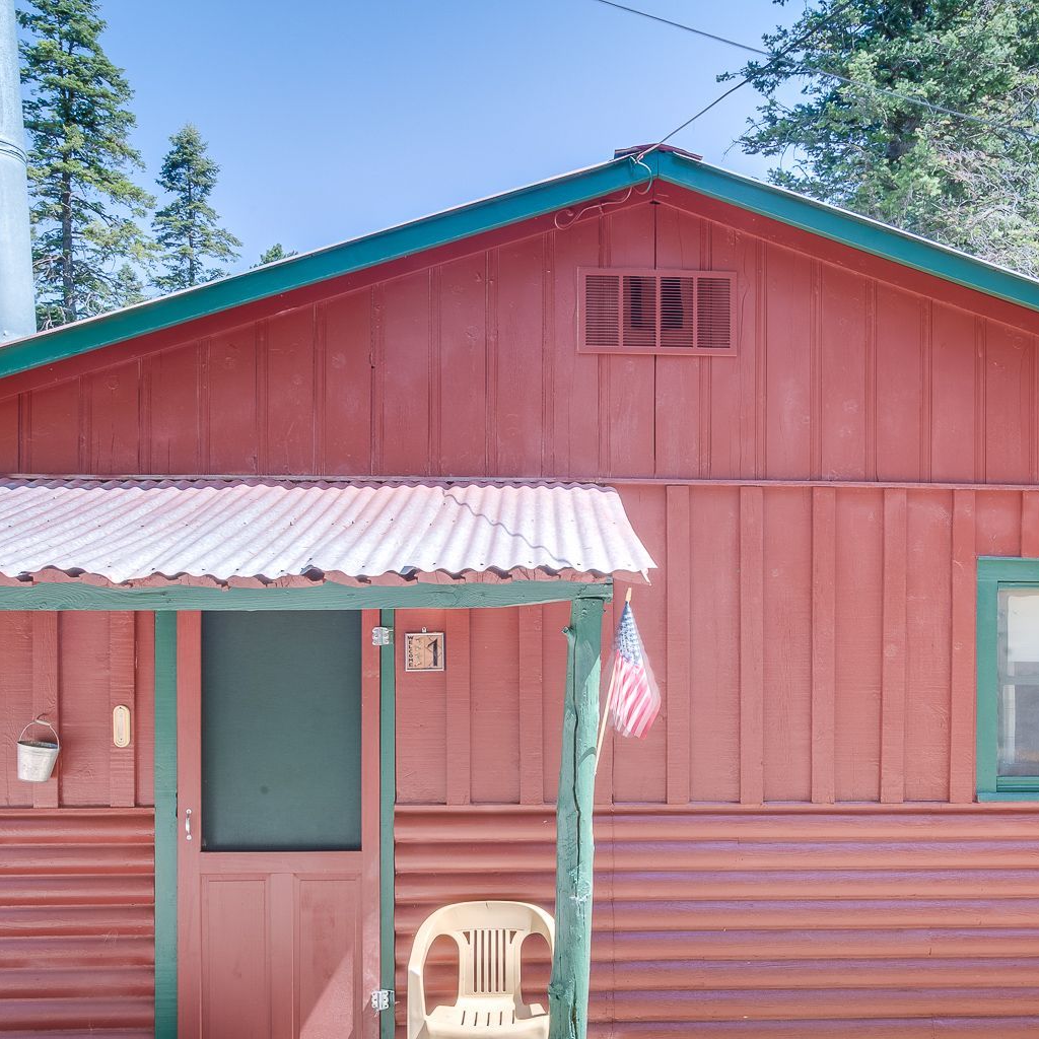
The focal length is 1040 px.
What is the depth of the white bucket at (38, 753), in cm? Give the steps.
Edge pixels: (39, 717), (39, 782)
True size ≈ 29.7 cm
Size in pixels = 782 - 717 = 65 px
Depth = focal length * true size / size in pixels = 1040 * 29.7 / 65 = 475.2 cm
